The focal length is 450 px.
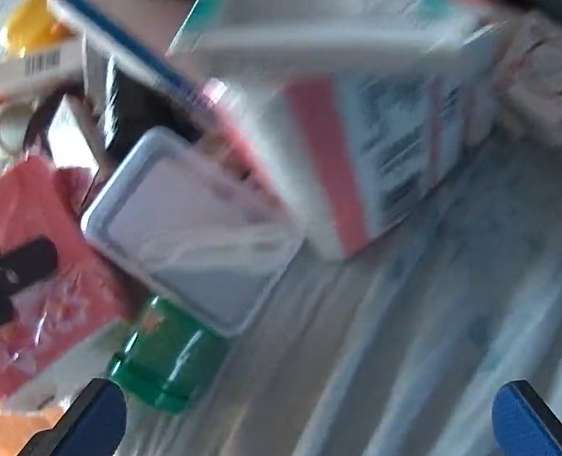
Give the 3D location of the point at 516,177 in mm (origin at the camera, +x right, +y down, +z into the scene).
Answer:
(105, -24, 180)

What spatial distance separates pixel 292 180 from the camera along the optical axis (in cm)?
13.9

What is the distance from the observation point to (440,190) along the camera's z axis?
0.618 ft

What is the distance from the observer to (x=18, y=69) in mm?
261

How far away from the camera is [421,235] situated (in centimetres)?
18.5

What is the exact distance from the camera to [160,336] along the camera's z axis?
0.190m

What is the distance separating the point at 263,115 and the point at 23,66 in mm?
246

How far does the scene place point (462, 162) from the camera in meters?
0.190

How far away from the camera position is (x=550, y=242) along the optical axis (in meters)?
0.163

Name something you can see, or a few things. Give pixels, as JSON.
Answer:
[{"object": "clear plastic box", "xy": [189, 230]}]

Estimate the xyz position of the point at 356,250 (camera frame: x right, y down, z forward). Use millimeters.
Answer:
(32, 9, 191)

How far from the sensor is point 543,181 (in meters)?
0.175
